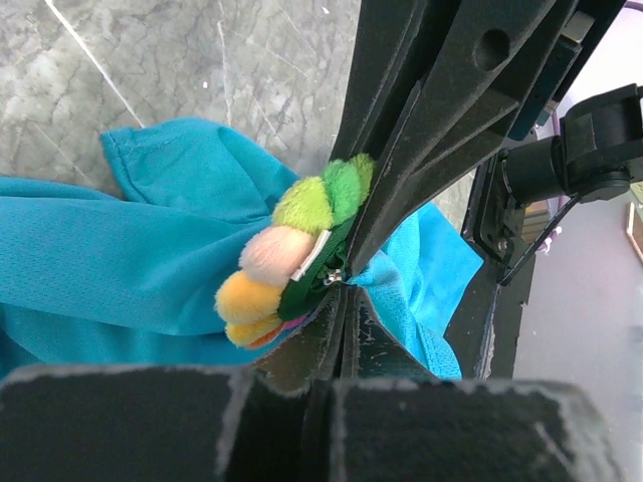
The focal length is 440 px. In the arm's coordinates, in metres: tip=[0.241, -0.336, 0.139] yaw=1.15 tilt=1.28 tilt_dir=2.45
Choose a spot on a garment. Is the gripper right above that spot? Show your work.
Garment: at (83, 273)
Spot straight below the gripper: (210, 321)
Error right in the image ≈ -0.069 m
Error up in the image ≈ 0.008 m
Image right, in the arm's axes = (cos(yaw), sin(yaw)) = (cos(1.15), sin(1.15)) = (0.408, 0.913)
Image up, in the arm's axes = (-sin(yaw), cos(yaw)) = (-0.913, 0.408)
Move = error right × image right + error up × image up = -0.069 × (0.408, 0.913) + 0.008 × (-0.913, 0.408) = (-0.035, -0.060) m
New position = tip + move = (0.241, -0.336) + (-0.035, -0.060) = (0.206, -0.396) m
Length of the move = √((-0.035)² + (-0.060)²) = 0.069 m
Lined up (within 0.02 m)? 0.069 ≥ 0.02, so no
